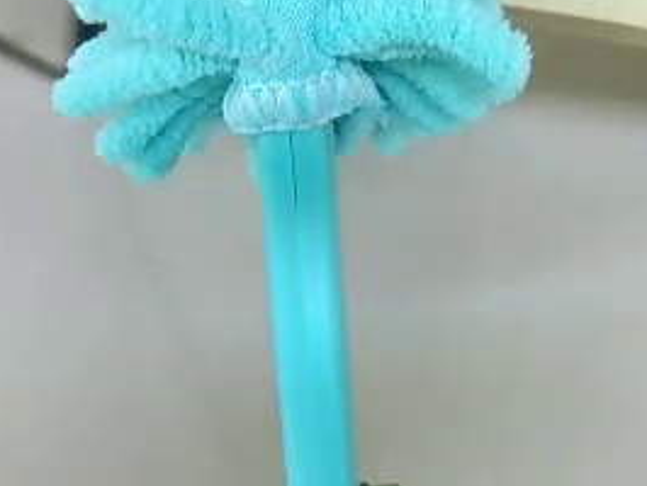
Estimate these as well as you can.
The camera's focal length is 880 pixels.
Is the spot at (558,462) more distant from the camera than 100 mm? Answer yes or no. Yes.
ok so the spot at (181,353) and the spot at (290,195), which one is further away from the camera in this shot The spot at (181,353).
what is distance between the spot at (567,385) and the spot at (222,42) Approximately 256 mm.
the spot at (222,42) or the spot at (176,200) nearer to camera The spot at (222,42).
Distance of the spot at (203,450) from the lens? Approximately 332 mm.
